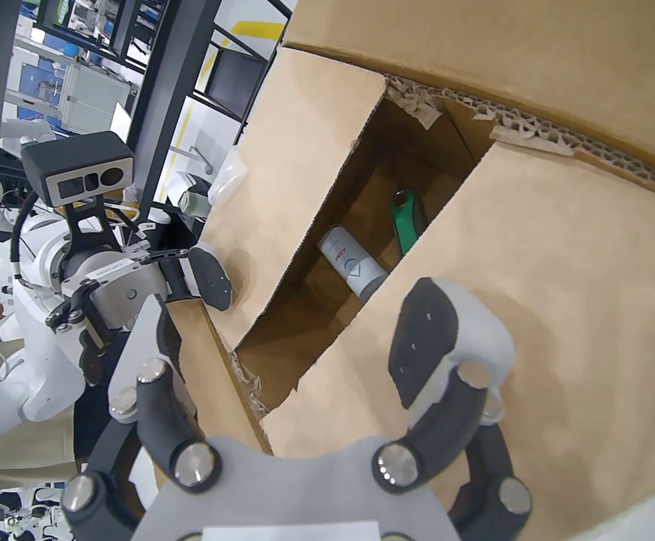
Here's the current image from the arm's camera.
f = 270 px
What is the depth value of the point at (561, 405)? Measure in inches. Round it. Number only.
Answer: 4
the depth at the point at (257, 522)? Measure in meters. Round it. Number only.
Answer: 0.05
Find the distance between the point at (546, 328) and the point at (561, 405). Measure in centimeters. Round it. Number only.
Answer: 3
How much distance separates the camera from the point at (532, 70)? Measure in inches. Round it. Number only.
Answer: 4
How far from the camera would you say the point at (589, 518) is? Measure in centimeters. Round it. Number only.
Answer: 9
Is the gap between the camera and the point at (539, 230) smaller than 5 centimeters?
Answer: no
